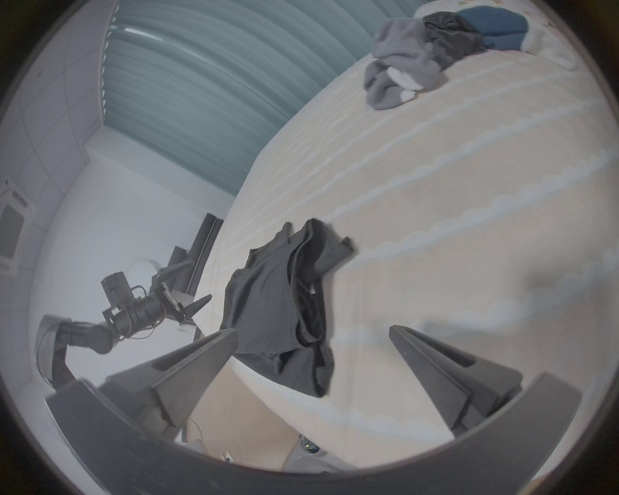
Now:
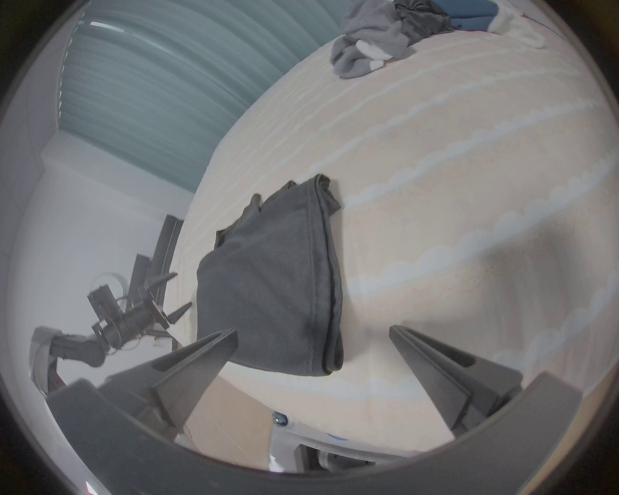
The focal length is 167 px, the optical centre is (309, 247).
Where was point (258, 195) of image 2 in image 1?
[289, 224]
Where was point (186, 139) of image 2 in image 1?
[228, 145]
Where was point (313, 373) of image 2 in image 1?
[309, 394]
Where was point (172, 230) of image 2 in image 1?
[211, 228]
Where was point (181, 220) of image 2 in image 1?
[220, 220]
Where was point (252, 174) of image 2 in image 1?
[286, 200]
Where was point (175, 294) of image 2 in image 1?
[207, 293]
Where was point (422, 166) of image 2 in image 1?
[434, 232]
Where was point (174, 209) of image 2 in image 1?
[215, 209]
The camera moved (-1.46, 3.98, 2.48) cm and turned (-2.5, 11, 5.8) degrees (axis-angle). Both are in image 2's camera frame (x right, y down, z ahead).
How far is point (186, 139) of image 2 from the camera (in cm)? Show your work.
In image 1: (228, 145)
Lens distortion: too large to triangulate
Estimated depth ≈ 139.4 cm
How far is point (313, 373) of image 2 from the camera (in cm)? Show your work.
In image 1: (309, 394)
Lens distortion: too large to triangulate
Estimated depth ≈ 10.7 cm
